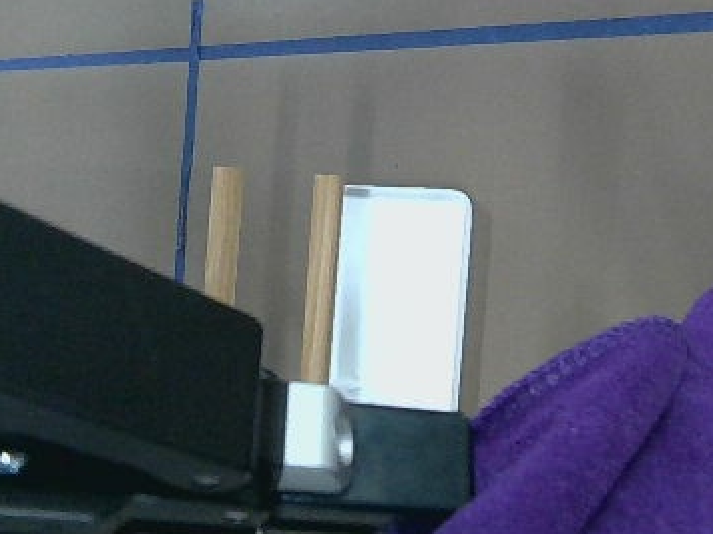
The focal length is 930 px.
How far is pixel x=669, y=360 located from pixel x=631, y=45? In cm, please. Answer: 31.0
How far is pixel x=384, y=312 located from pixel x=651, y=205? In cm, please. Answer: 17.2
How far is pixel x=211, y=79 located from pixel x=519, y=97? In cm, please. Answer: 23.7
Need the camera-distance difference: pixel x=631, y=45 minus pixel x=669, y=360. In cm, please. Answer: 26.9
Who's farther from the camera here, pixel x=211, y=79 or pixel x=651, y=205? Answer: pixel x=211, y=79
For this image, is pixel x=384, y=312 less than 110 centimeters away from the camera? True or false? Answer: True
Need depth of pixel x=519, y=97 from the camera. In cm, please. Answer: 51.2
